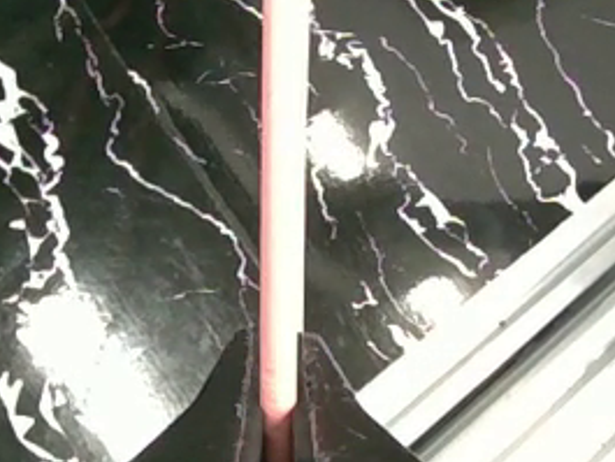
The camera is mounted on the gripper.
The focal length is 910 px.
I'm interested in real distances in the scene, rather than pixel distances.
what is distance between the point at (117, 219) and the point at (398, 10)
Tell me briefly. About 153 mm, straight-line.
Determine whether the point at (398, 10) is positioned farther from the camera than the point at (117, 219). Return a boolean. True
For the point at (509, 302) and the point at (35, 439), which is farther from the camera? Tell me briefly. I think the point at (509, 302).
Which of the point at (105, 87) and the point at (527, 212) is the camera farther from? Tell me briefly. The point at (527, 212).
